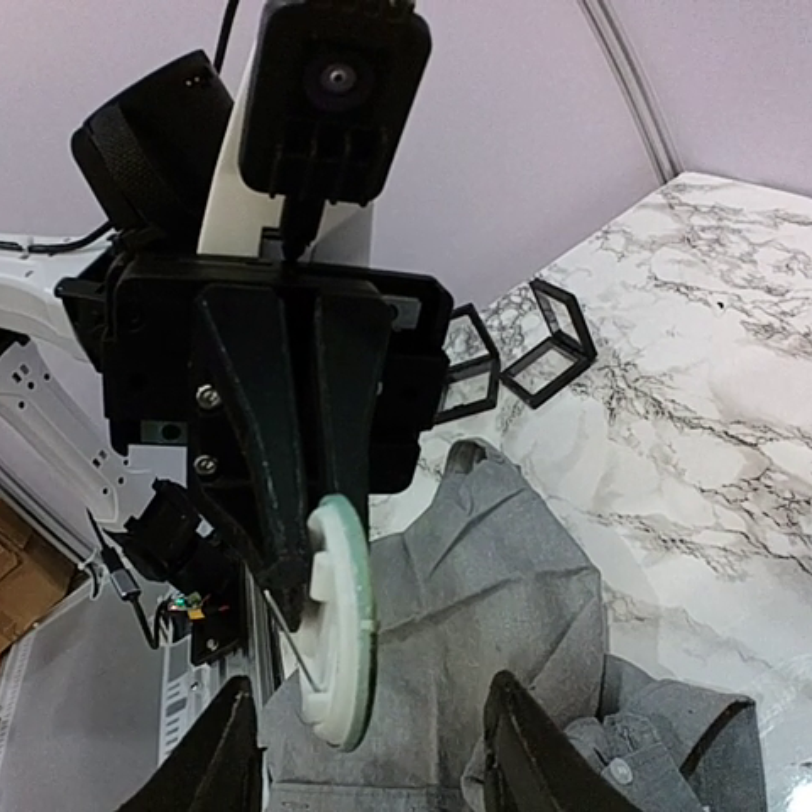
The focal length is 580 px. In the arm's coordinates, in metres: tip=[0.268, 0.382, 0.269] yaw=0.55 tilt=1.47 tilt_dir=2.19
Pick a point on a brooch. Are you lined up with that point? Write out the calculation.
Brooch: at (340, 623)
Spot straight below the gripper: (370, 702)
Gap right in the picture ≈ 0.011 m (measured in the arm's xy plane; from this camera angle, the point appears left of the landing spot)
Gap up in the picture ≈ -0.002 m
Picture right, in the arm's axes = (cos(yaw), sin(yaw)) = (cos(0.55), sin(0.55)) = (0.853, 0.523)
Picture up, in the arm's axes = (-sin(yaw), cos(yaw)) = (-0.523, 0.853)
Move = gap right × picture right + gap up × picture up = 0.011 × (0.853, 0.523) + (-0.002) × (-0.523, 0.853) = (0.010, 0.004) m
New position = tip + move = (0.268, 0.382) + (0.010, 0.004) = (0.278, 0.386) m
Length of the move = √(0.010² + 0.004²) = 0.011 m
Lined up (within 0.02 m)? 0.011 < 0.02, so yes
